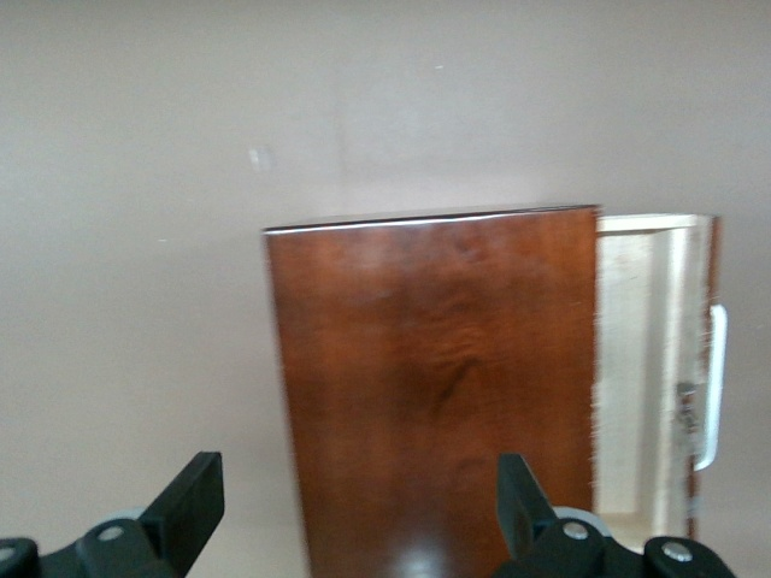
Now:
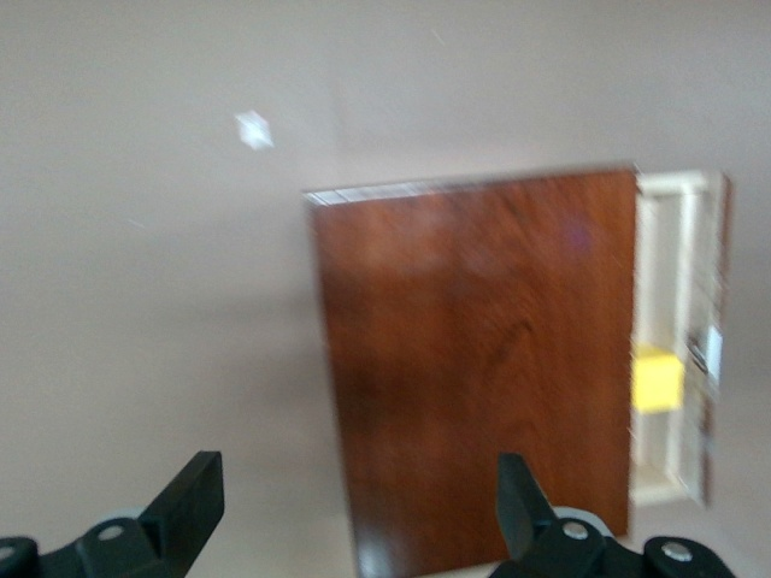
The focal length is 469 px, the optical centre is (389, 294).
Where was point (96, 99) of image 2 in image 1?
[130, 132]
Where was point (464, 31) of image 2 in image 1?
[464, 61]
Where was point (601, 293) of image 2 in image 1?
[558, 334]
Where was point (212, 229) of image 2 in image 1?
[223, 248]
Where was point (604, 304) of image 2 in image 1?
[560, 346]
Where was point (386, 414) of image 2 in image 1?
[334, 437]
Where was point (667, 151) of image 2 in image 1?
[689, 179]
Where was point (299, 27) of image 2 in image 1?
[304, 62]
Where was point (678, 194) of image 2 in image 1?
[669, 233]
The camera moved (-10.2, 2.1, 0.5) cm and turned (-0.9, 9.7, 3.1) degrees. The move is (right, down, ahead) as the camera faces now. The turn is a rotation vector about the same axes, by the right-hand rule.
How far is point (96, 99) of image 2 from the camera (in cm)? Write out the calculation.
Same point in image 1: (130, 132)
Lens distortion: small
With the camera's turn undone = (130, 132) rotated by (0.9, -9.7, -3.1) degrees = (2, 122)
Shift in x = 2 - 96 = -94 px
Pixels from centre = 2 - 389 = -387 px
Depth = (focal length × move right - pixels from centre × move ahead) / shift = (469 × (-10.2) - (-387) × 0.5) / (-94) = (-4783.8 - (-193.5)) / (-94) = -4590.3 / (-94) = 48.8 cm
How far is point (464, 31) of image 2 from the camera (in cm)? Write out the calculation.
Same point in image 1: (464, 61)
Lens distortion: small
With the camera's turn undone = (464, 61) rotated by (0.9, -9.7, -3.1) degrees = (371, 53)
Shift in x = 371 - 464 = -93 px
Pixels from centre = 371 - 389 = -18 px
Depth = (focal length × move right - pixels from centre × move ahead) / shift = (469 × (-10.2) - (-18) × 0.5) / (-93) = (-4783.8 - (-9)) / (-93) = -4774.8 / (-93) = 51.3 cm
